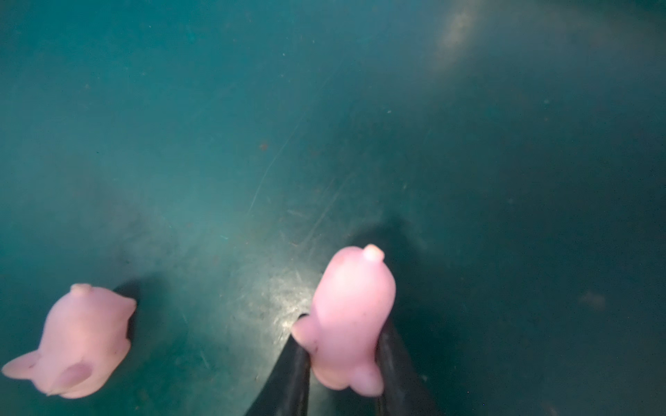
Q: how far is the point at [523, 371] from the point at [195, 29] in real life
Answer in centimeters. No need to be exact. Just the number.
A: 23
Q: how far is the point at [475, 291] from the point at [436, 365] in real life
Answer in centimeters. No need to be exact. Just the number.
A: 3
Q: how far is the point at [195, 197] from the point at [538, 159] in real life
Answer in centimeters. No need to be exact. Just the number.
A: 16
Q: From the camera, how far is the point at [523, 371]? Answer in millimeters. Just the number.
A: 87
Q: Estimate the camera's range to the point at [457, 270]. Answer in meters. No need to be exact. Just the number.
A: 0.10
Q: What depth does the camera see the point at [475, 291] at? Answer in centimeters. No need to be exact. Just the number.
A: 9
